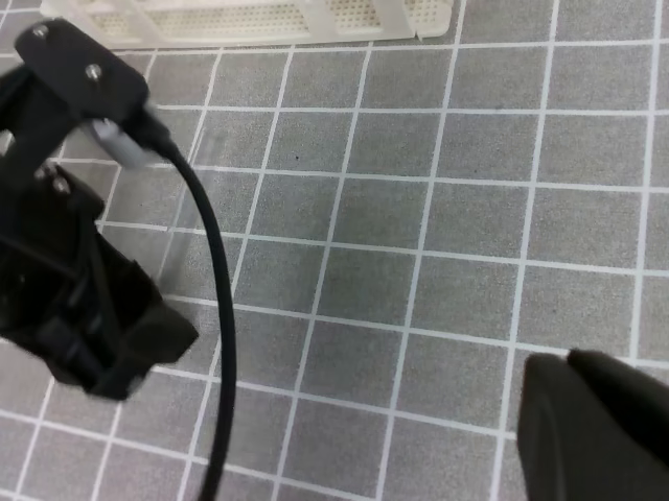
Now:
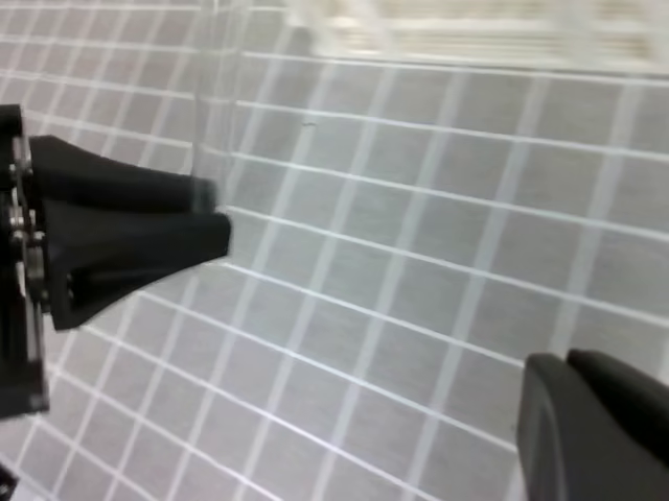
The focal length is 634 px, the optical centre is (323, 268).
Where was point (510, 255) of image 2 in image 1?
[277, 215]
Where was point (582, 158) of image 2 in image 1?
[332, 120]
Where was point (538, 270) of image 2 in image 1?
[303, 225]
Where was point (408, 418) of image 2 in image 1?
[192, 386]
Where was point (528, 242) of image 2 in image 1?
[292, 201]
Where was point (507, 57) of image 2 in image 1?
[260, 36]
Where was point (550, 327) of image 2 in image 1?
[316, 275]
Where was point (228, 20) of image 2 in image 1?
out of view
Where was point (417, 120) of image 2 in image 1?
[184, 101]
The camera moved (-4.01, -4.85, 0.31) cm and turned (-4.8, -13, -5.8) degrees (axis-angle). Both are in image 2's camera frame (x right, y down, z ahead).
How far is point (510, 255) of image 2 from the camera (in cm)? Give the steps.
In image 1: (277, 215)
Lens distortion: small
Without the rotation = (277, 215) rotated by (4.8, 13, 5.8) degrees = (430, 163)
Parallax in y = 163 - 255 = -92 px
Pixels from centre = 163 - 268 = -105 px
Depth = (focal length * move down - pixels from centre * move ahead) / parallax = (634 * (-4.85) - (-105) * 0.31) / (-92) = (-3074.9 - (-32.55)) / (-92) = -3042.35 / (-92) = 33.1 cm
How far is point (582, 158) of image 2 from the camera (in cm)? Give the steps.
In image 1: (332, 120)
Lens distortion: small
Without the rotation = (332, 120) rotated by (4.8, 13, 5.8) degrees = (500, 66)
Parallax in y = 66 - 158 = -92 px
Pixels from centre = 66 - 268 = -202 px
Depth = (focal length * move down - pixels from centre * move ahead) / parallax = (634 * (-4.85) - (-202) * 0.31) / (-92) = (-3074.9 - (-62.62)) / (-92) = -3012.28 / (-92) = 32.7 cm
